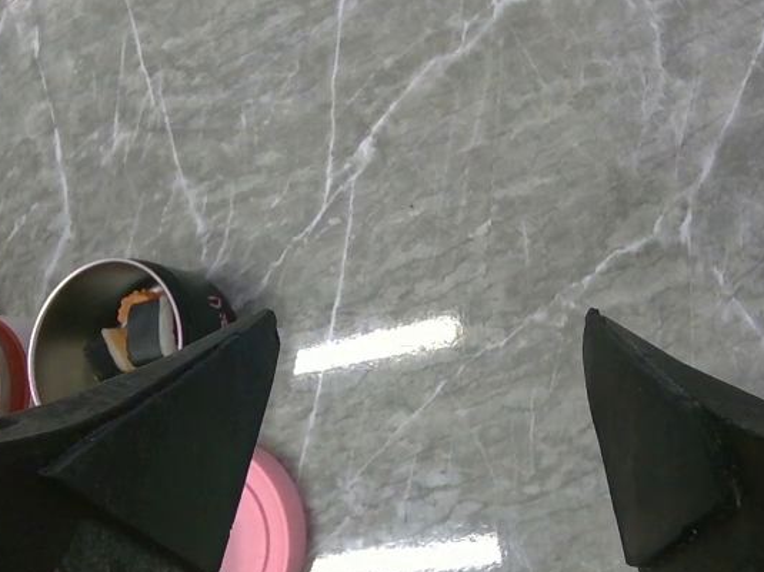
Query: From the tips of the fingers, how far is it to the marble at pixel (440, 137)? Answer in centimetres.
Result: About 25.3 cm.
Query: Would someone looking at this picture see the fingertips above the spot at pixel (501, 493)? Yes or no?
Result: Yes.
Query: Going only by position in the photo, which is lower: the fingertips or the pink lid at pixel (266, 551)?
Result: The pink lid at pixel (266, 551).
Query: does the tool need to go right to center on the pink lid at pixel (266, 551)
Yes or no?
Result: No.
